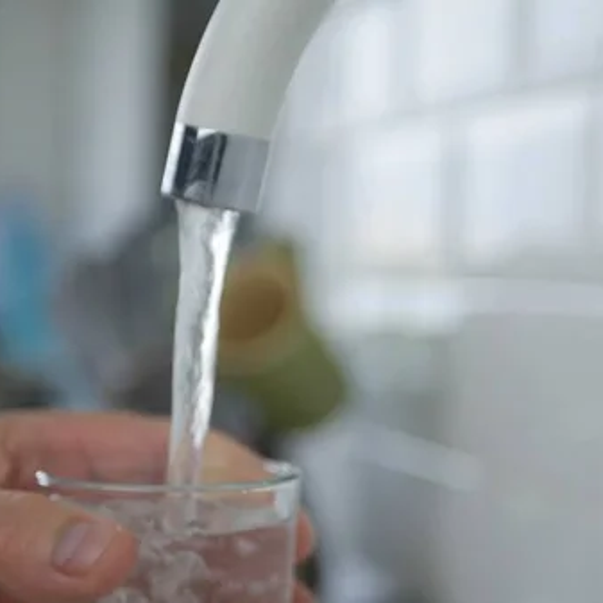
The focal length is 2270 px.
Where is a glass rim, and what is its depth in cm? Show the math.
Location: (242, 485)
Edges: (38, 485), (299, 478)
Size in the image = √((299 − 38)² + (485 − 478)²) = 261 px
True size ≈ 7.0 cm
Depth = focal length × true size / size in the image = 2270 × 7.0 / 261 = 60.9 cm
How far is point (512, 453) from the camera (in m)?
0.74
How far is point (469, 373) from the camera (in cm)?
77.2
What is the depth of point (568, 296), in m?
0.70
